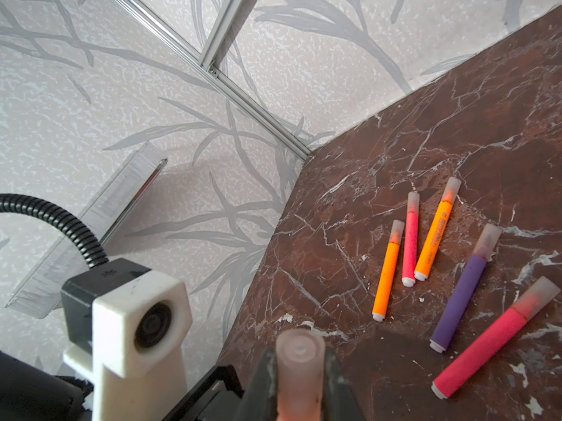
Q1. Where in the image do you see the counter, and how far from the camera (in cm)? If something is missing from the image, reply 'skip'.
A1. (559, 119), 29.5 cm

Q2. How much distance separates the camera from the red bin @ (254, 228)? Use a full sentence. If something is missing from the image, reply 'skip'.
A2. skip

